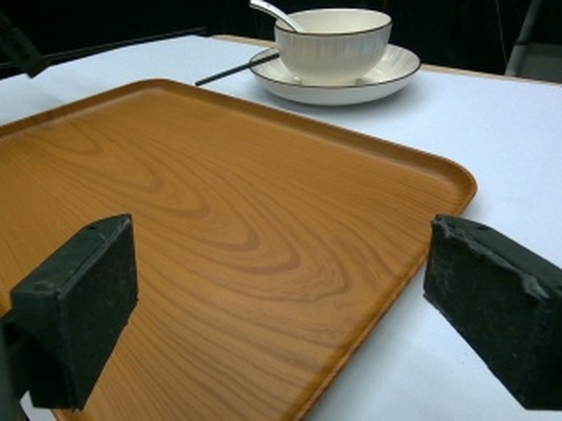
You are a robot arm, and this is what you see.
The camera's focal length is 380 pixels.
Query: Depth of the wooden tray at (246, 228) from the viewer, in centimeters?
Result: Estimated at 23.2 centimeters.
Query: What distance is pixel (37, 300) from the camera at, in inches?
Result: It's roughly 2.4 inches from the lens.
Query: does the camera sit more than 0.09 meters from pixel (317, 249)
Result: Yes
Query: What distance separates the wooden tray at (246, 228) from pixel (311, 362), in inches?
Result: The distance is about 3.7 inches.
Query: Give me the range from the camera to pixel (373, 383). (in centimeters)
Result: About 15.8 centimeters from the camera.
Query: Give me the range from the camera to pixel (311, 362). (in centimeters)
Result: It's roughly 16.2 centimeters from the lens.
